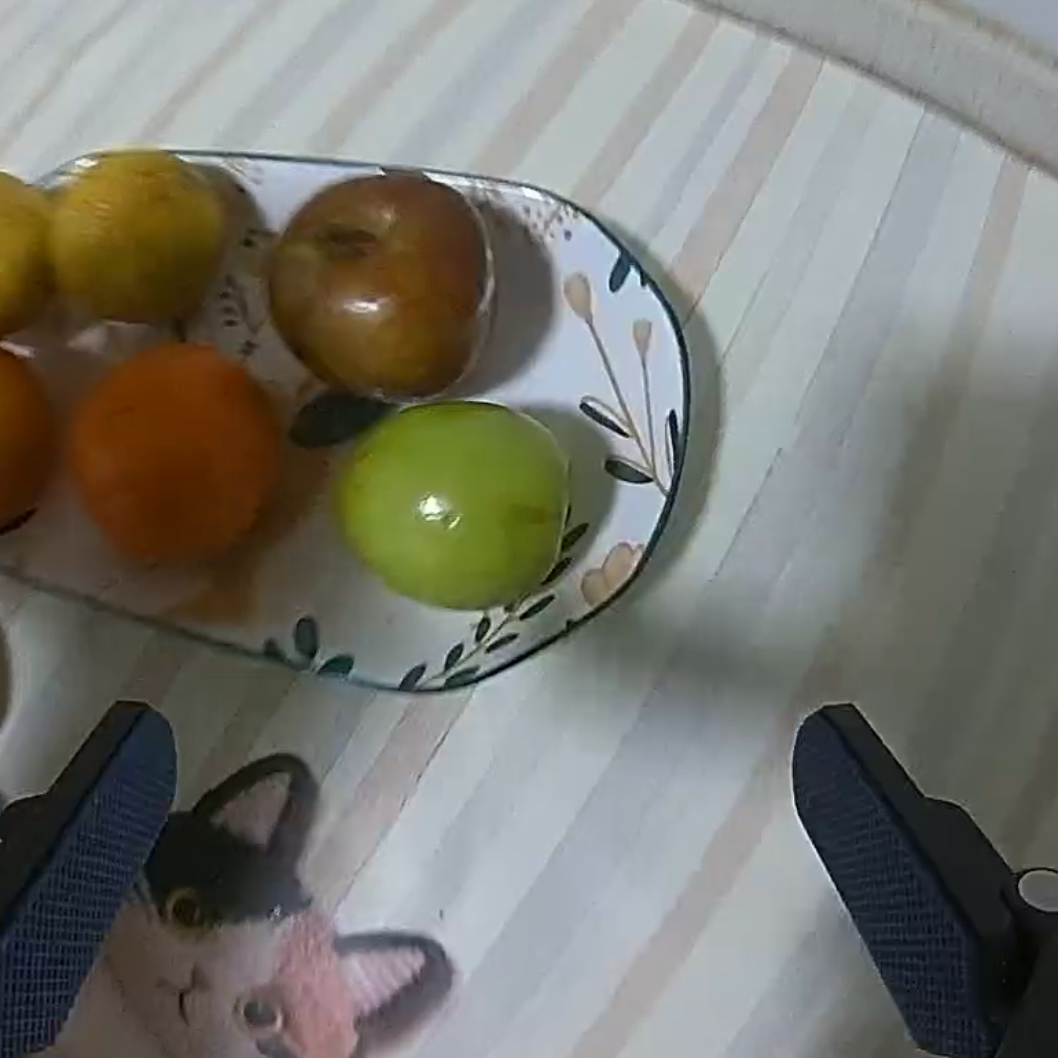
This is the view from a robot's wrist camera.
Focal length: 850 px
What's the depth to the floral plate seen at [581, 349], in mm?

I'd say 253 mm.

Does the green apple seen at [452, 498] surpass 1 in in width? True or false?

True

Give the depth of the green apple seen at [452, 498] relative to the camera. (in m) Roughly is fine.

Roughly 0.20 m from the viewpoint.

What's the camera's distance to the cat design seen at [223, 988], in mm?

218 mm from the camera.

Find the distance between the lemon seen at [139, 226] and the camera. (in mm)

It's roughly 234 mm from the lens.

